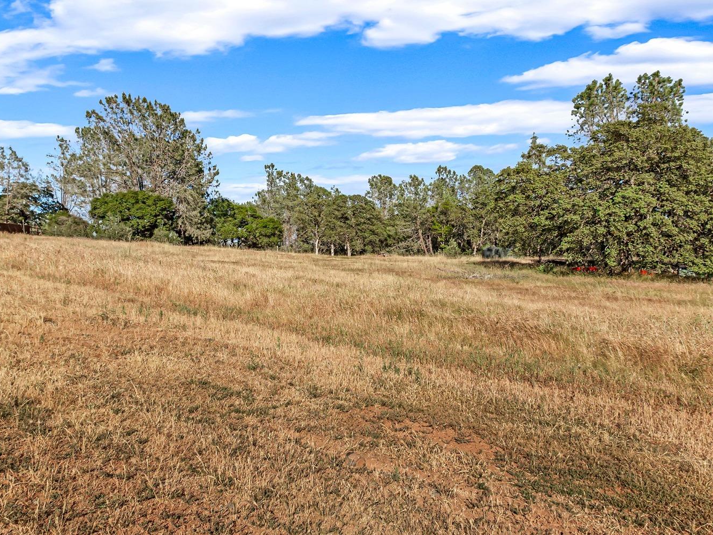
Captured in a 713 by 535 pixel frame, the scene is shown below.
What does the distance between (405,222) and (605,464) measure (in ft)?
227

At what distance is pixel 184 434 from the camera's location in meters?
4.65

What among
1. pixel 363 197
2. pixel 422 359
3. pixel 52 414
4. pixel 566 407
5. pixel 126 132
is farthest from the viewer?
pixel 363 197

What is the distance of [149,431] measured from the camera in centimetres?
464

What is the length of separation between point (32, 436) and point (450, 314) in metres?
10.0

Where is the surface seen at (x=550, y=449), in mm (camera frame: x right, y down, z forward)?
(2359, 2226, 4974)

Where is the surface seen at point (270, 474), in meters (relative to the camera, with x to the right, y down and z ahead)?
(-0.88, 2.11, 4.06)

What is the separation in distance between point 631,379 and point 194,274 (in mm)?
15466

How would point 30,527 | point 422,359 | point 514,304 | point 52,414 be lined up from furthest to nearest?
1. point 514,304
2. point 422,359
3. point 52,414
4. point 30,527

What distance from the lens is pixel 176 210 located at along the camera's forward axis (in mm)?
56735

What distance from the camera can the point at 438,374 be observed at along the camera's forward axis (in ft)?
24.6

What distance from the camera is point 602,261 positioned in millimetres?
28578

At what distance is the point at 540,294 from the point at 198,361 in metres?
16.3

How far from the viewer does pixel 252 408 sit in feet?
18.1

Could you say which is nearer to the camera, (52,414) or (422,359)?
(52,414)

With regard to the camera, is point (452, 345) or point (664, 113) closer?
point (452, 345)

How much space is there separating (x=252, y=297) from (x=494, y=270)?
2312cm

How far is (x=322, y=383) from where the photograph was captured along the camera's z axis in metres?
6.64

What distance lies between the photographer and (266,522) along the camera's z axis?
3.44 m

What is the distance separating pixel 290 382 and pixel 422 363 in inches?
114

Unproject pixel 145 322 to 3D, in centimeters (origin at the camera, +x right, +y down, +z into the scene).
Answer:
(-503, 131, 934)

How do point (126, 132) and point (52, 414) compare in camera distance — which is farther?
point (126, 132)

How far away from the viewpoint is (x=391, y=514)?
3671 mm
